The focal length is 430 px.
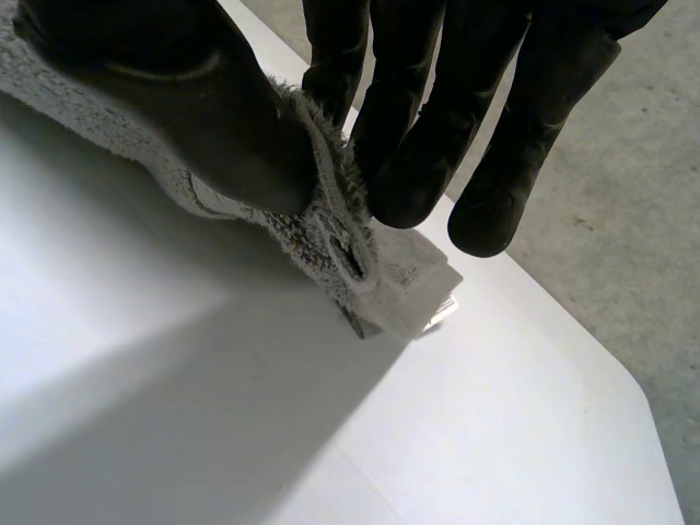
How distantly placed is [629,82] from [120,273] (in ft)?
2.113

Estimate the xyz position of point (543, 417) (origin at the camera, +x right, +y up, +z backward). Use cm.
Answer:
(16.7, -13.4, -36.2)

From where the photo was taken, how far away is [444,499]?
231 millimetres

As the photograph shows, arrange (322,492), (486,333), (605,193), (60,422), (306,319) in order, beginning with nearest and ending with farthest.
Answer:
(60,422)
(322,492)
(306,319)
(486,333)
(605,193)

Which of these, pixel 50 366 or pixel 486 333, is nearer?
pixel 50 366

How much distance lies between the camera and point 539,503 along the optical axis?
10.98 inches

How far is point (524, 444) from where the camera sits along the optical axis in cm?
31.6

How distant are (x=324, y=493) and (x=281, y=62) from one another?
0.651 metres

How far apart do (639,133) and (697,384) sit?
365 mm

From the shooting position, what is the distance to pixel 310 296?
0.283 m

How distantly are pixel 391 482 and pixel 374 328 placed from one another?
4.21 inches

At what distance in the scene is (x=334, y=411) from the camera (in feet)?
0.746

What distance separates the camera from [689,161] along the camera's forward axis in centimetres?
55.2

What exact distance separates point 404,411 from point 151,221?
18.5 cm

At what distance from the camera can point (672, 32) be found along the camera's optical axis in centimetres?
53.1

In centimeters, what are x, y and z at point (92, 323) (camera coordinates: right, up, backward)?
(-10.7, -2.7, -18.0)

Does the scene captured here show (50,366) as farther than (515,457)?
No

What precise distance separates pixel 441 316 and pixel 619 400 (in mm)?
313

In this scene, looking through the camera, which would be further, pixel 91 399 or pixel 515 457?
pixel 515 457

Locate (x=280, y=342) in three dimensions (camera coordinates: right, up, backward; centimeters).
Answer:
(-3.6, -4.6, -23.8)

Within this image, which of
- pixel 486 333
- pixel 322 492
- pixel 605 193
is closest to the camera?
pixel 322 492

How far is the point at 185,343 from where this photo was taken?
0.201 meters

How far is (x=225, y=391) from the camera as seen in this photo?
196 millimetres
